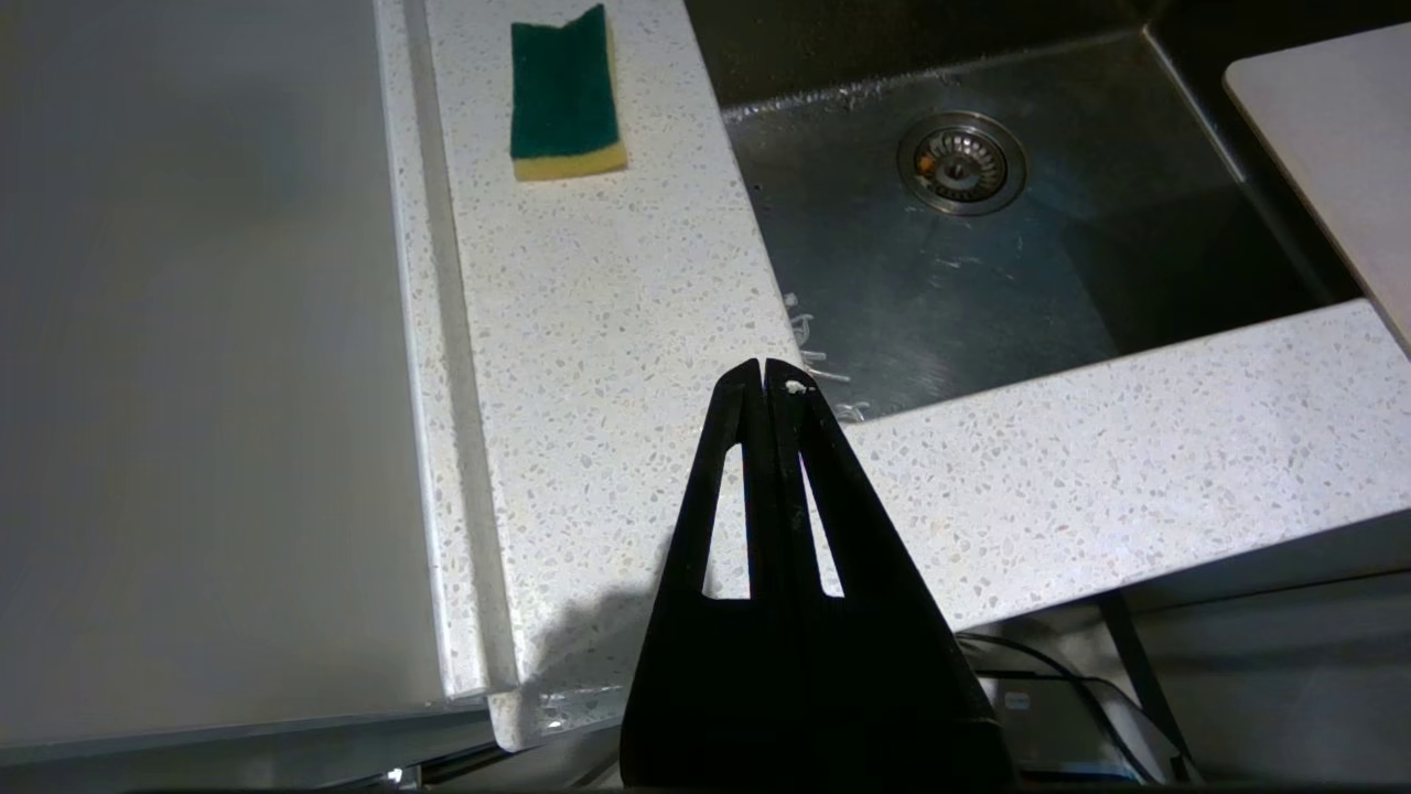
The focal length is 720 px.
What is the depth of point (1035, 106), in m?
0.694
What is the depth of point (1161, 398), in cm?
34.2
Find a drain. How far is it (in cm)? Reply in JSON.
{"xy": [957, 152], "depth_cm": 67.5}
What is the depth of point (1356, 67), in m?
0.422
